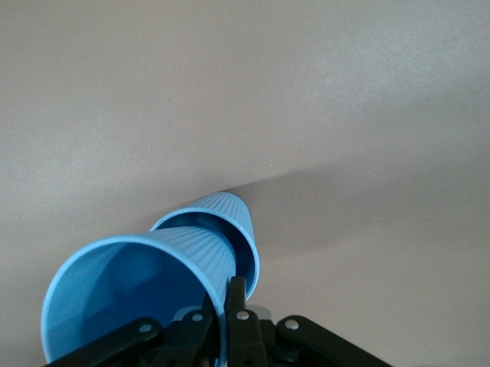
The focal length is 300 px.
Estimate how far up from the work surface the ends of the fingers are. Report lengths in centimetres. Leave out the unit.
14.2
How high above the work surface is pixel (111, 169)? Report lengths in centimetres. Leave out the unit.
0.0
